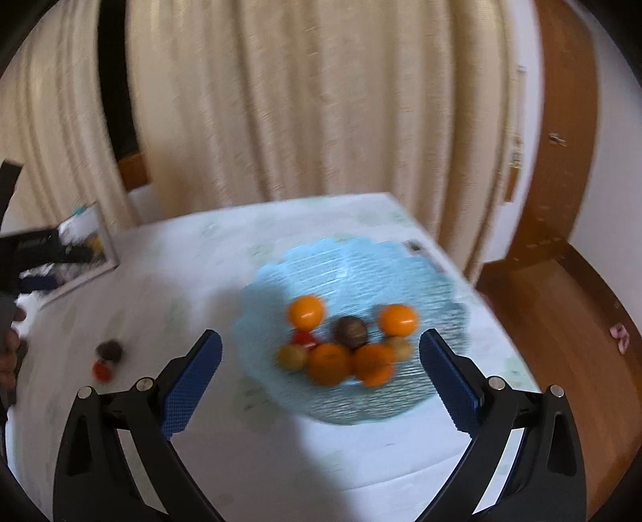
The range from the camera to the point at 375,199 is 50.2 cm.
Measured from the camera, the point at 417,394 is 15.7 cm away.
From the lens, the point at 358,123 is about 64.9 cm away.
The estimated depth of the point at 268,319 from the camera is 24.6 cm.
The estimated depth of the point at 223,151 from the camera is 55.5 cm.
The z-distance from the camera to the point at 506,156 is 59.6 cm.
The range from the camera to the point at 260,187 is 73.7 cm.
